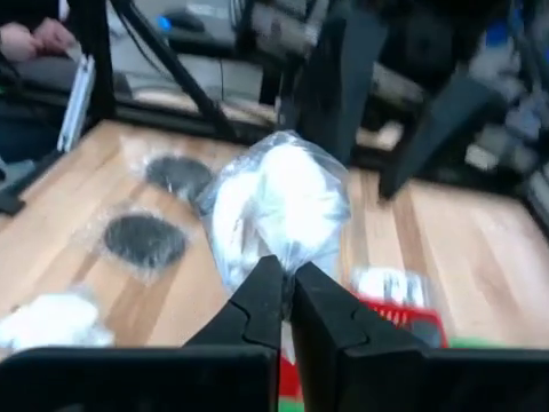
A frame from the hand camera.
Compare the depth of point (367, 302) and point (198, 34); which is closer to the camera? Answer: point (367, 302)
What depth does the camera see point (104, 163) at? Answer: 534 mm
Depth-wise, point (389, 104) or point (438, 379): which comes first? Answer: point (438, 379)
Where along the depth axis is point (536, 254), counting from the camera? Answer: 531 mm
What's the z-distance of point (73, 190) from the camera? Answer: 475 mm
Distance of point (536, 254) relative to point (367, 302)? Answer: 331 mm
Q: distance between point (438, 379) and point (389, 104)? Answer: 195 mm
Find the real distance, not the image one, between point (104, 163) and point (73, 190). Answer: 75 mm
